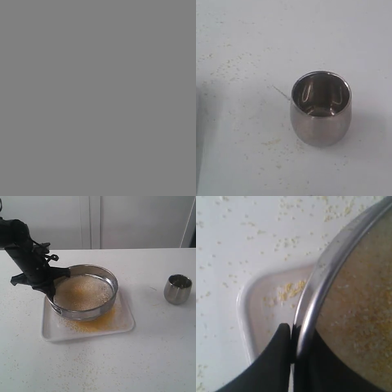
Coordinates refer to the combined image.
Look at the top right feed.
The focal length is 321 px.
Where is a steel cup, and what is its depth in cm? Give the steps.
Pixel: (320, 108)
Endpoints: (320, 70), (320, 147)
Apparent span = 147 - 70 = 77 px
Real span ≈ 9.3 cm
Depth = focal length * real span / apparent span = 321 * 9.3 / 77 = 38.8 cm
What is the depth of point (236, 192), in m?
0.383
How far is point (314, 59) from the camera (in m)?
0.494
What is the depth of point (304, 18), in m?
0.541
